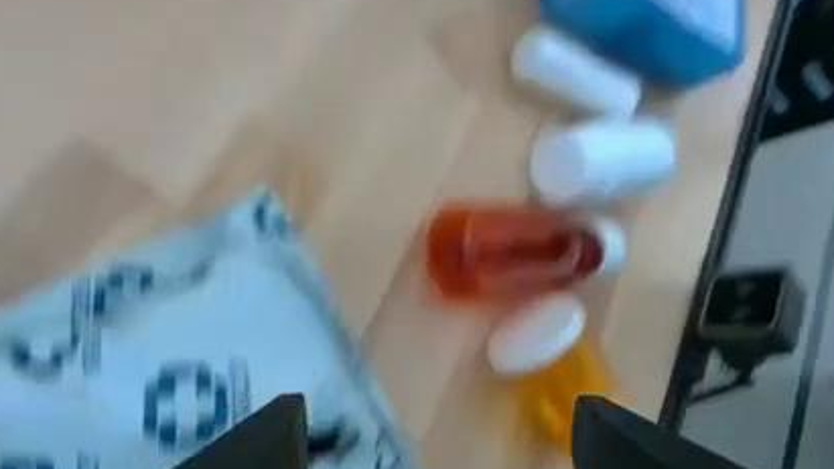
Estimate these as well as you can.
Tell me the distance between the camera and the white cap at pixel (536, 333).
12.0 inches
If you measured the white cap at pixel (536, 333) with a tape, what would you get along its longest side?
1.9 inches
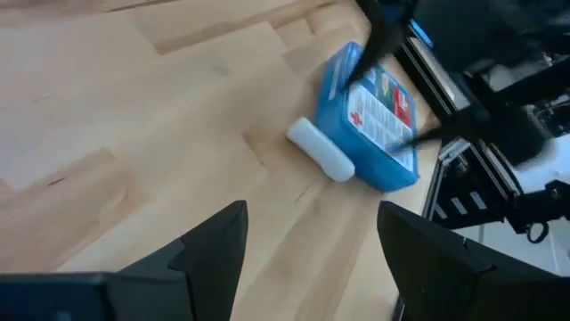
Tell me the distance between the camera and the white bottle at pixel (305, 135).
11.4 inches
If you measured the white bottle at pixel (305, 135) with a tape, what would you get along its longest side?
3.2 inches
